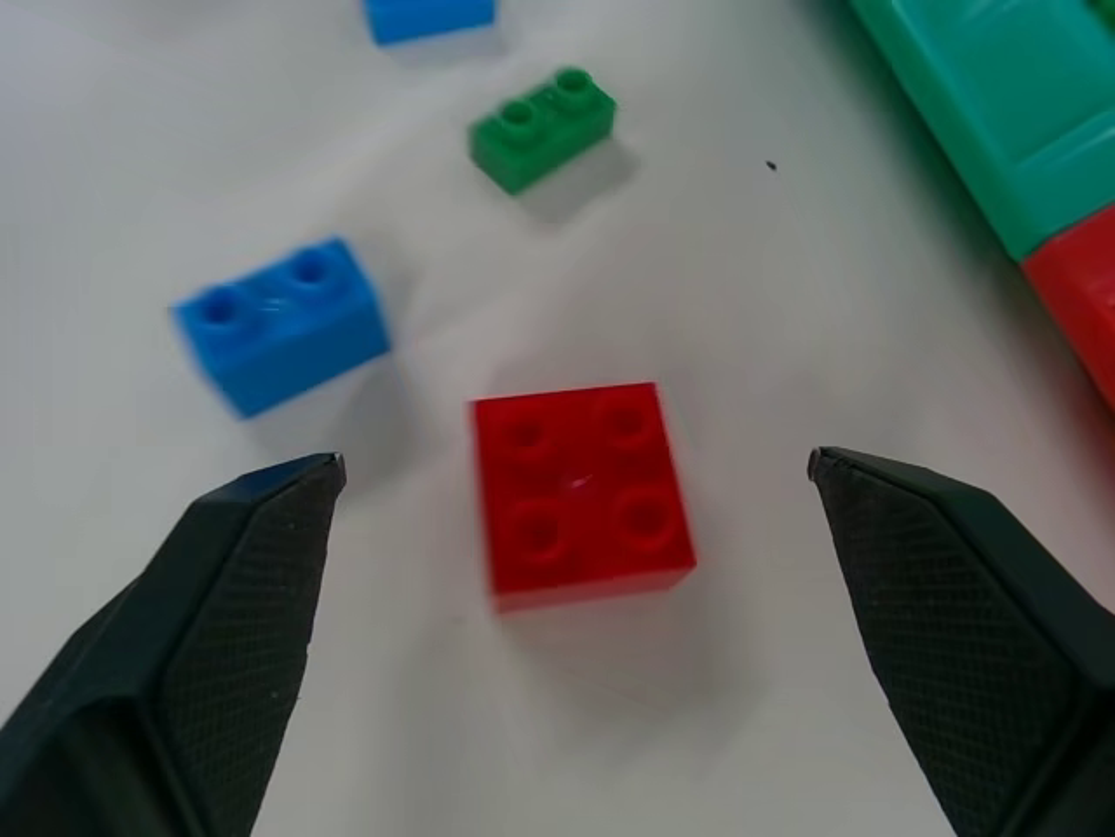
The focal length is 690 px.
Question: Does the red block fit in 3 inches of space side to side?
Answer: yep

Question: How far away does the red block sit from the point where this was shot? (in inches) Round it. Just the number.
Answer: 4

